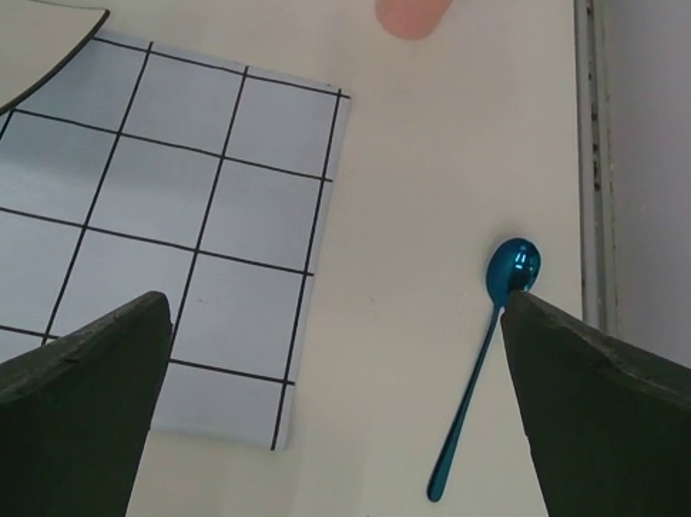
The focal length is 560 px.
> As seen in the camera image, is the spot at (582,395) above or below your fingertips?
In the camera image, the spot at (582,395) is below the fingertips.
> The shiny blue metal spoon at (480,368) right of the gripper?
yes
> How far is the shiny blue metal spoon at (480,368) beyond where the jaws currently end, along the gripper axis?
That'd be 0.106 meters.
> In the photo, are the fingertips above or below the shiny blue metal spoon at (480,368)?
The fingertips appear above the shiny blue metal spoon at (480,368) in the photo.
